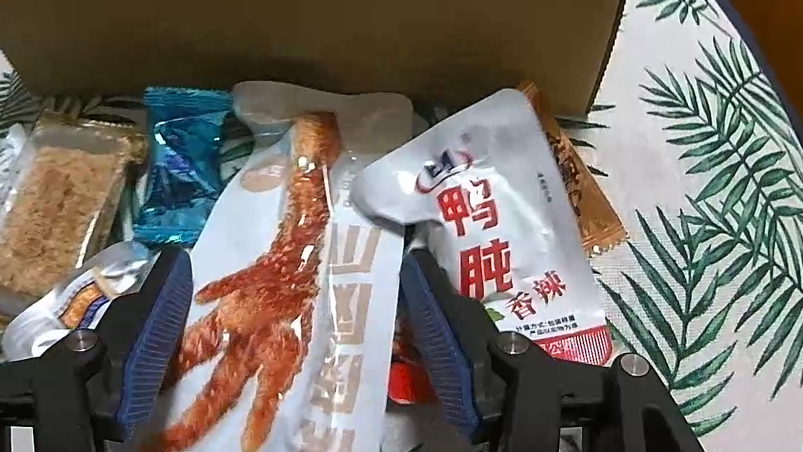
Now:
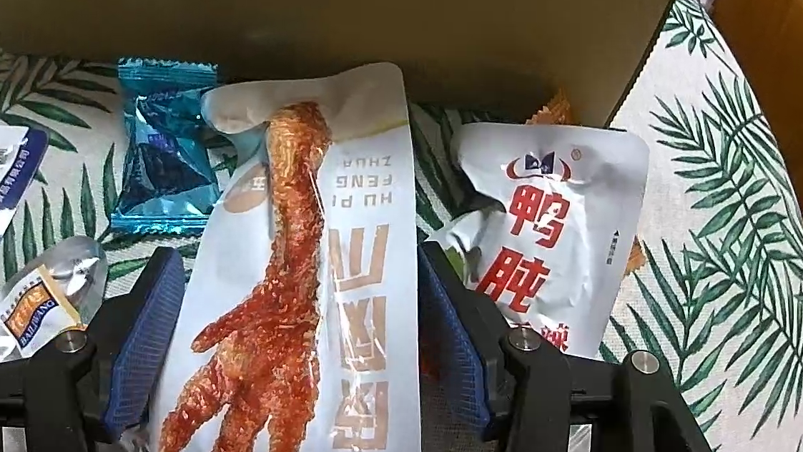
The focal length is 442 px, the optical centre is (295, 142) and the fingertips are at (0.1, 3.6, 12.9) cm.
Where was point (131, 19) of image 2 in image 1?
[148, 54]
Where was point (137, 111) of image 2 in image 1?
[158, 135]
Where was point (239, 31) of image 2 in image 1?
[242, 57]
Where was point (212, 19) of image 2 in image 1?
[220, 45]
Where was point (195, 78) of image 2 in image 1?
[212, 103]
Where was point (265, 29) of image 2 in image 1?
[265, 53]
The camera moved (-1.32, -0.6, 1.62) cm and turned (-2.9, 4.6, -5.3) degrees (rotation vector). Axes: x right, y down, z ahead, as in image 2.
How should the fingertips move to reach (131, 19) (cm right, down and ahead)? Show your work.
Match in image 1: (148, 54)
Lens distortion: too large to triangulate
Estimated depth ≈ 16.6 cm
Right of the camera ≈ -6.6 cm
Down from the camera ≈ -5.0 cm
Offset = (right, down, depth) - fingertips = (-6.6, -5.0, 16.6) - (0.1, 3.6, 12.9) = (-6.7, -8.6, 3.7) cm
Between the fingers? no
